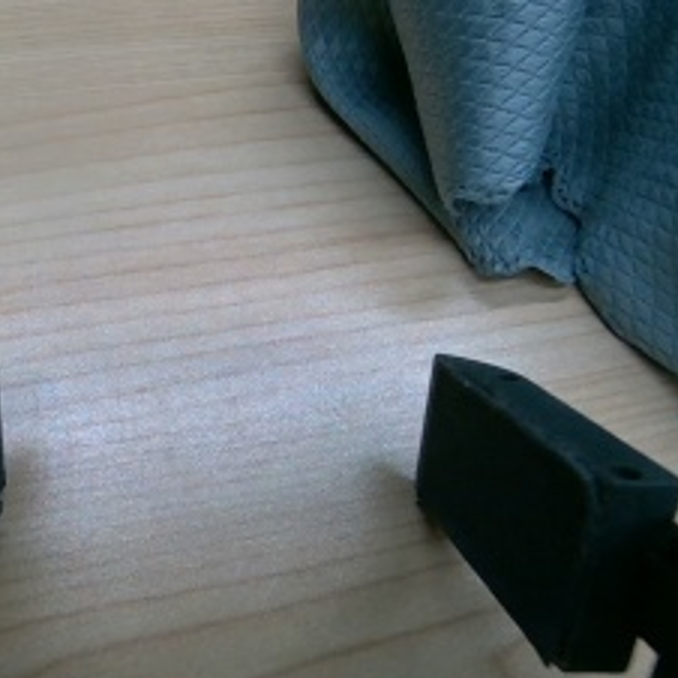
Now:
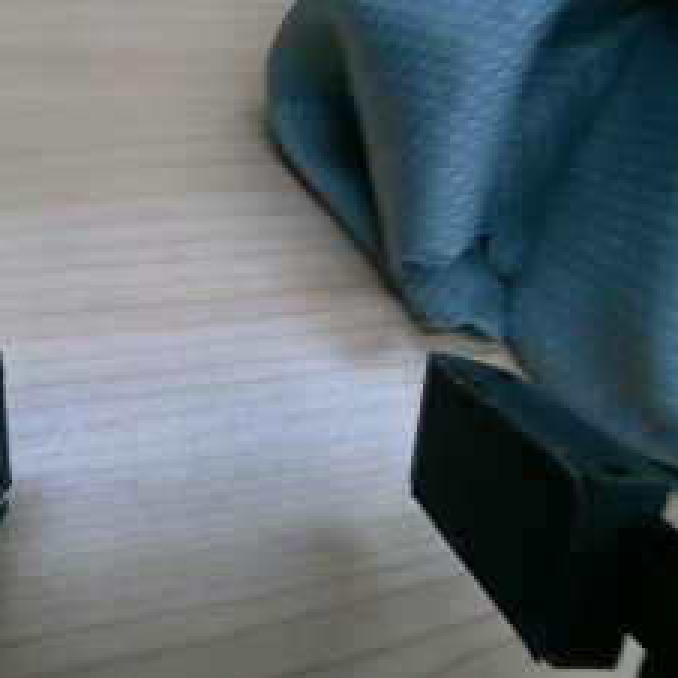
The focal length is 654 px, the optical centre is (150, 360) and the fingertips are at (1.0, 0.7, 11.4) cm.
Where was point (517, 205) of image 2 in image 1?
[585, 134]
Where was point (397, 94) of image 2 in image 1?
[445, 10]
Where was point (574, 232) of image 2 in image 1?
[655, 156]
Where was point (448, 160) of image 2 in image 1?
[504, 80]
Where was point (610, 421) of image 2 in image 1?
out of view
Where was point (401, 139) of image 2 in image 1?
[449, 62]
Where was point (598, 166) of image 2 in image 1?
out of view
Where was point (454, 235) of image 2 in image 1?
[513, 167]
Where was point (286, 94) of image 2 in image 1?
[320, 31]
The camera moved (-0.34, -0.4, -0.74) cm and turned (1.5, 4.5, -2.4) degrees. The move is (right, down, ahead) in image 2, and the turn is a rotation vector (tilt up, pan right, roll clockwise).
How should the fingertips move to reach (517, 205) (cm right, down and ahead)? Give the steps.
Match in image 1: (585, 134)
Lens distortion: small
Without the rotation = (585, 134) rotated by (-1.5, -4.5, 2.4) degrees = (519, 179)
Shift in y = 179 - 205 = -26 px
Pixels from centre = 179 - 360 = -181 px
Depth = (focal length * move down - pixels from centre * move ahead) / shift = (654 * (-0.4) - (-181) * (-0.74)) / (-26) = (-261.6 - 133.94) / (-26) = -395.54 / (-26) = 15.2 cm
Right of the camera = (x - centre x) * depth / focal length = (517 - 150) * 15.2 / 654 = 8.5 cm
Down from the camera = (y - centre y) * depth / focal length = (205 - 360) * 15.2 / 654 = -3.6 cm
From the fingertips = (right, down, depth) - fingertips = (8.5, -3.6, 15.2) - (1.0, 0.7, 11.4) = (7.5, -4.3, 3.8) cm
Between the fingers? no
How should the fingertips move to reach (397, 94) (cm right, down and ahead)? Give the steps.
Match in image 1: (445, 10)
Lens distortion: small
Without the rotation = (445, 10) rotated by (-1.5, -4.5, 2.4) degrees = (395, 53)
Shift in y = 53 - 94 = -41 px
Pixels from centre = 53 - 360 = -307 px
Depth = (focal length * move down - pixels from centre * move ahead) / shift = (654 * (-0.4) - (-307) * (-0.74)) / (-41) = (-261.6 - 227.18) / (-41) = -488.78 / (-41) = 11.9 cm
Right of the camera = (x - centre x) * depth / focal length = (397 - 150) * 11.9 / 654 = 4.5 cm
Down from the camera = (y - centre y) * depth / focal length = (94 - 360) * 11.9 / 654 = -4.8 cm
From the fingertips = (right, down, depth) - fingertips = (4.5, -4.8, 11.9) - (1.0, 0.7, 11.4) = (3.5, -5.5, 0.5) cm
Between the fingers? no
